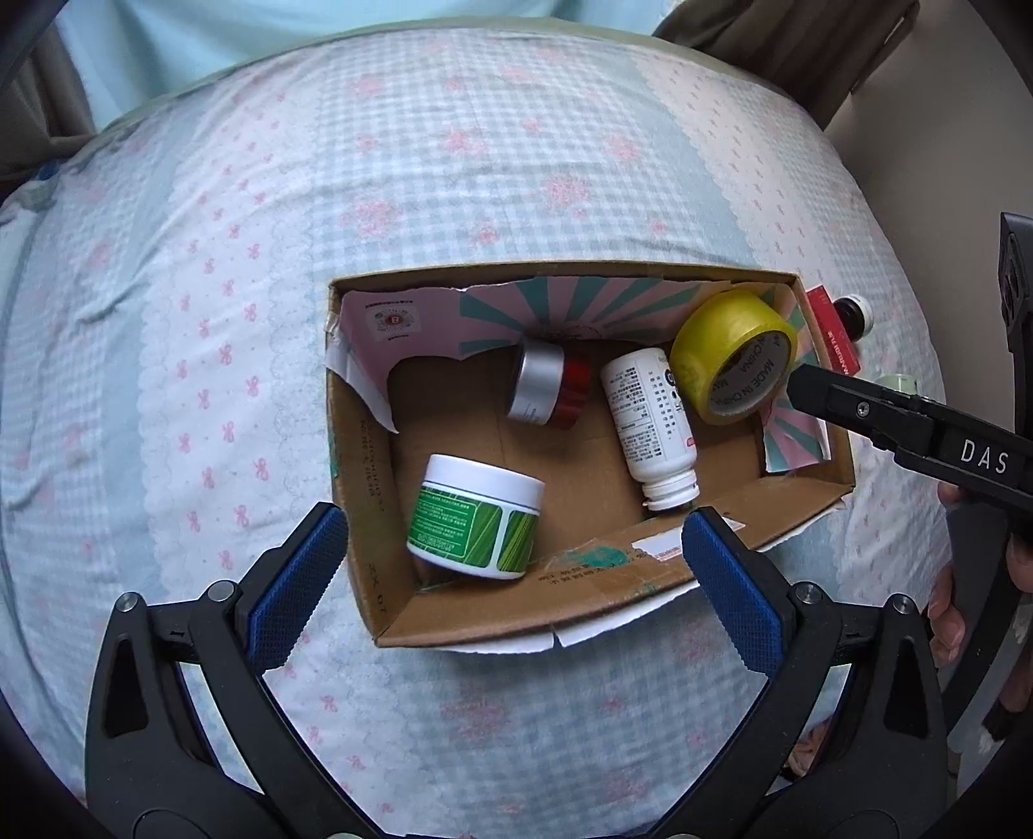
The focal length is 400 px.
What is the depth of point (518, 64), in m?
0.36
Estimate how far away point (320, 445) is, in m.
0.24
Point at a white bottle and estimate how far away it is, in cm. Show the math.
Location: (647, 409)
Edge pixels: (619, 440), (687, 419)
Size in pixels = √((687 − 619)² + (440 − 419)²) = 71 px
Physical size ≈ 4.7 cm
Depth = focal length × physical size / size in pixels = 400 × 4.7 / 71 = 26.5 cm
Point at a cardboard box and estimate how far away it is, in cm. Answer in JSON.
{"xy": [586, 569], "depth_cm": 19.6}
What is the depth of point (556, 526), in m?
0.25
